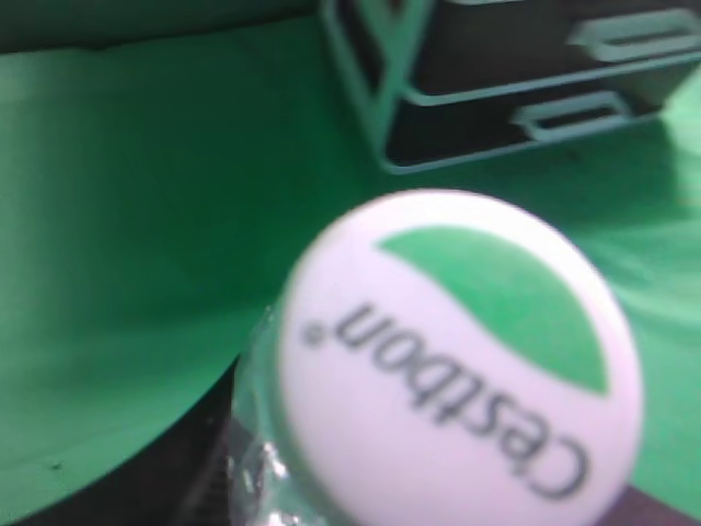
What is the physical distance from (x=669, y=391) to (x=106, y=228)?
1.567 feet

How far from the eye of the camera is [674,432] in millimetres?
422

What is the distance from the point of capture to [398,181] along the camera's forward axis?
50.9cm

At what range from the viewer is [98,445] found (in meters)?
0.37

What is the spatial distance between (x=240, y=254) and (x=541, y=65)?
11.41 inches

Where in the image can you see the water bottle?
[455, 355]

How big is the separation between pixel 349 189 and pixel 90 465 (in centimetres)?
29.6

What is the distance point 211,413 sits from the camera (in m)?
0.09

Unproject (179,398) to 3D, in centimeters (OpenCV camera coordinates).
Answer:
(-12.4, 11.1, 39.1)

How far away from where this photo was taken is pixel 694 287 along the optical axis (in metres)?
0.49

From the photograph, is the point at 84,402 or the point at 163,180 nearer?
the point at 84,402

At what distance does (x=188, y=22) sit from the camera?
21.97 inches

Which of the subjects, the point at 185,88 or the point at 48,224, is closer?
the point at 48,224

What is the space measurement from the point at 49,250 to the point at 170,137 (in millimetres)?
144

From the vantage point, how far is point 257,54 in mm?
569

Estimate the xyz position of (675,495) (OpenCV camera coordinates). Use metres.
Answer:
(0.239, 0.184, 0.398)

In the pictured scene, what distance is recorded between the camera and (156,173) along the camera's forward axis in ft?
1.58

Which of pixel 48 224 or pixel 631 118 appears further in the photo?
pixel 631 118
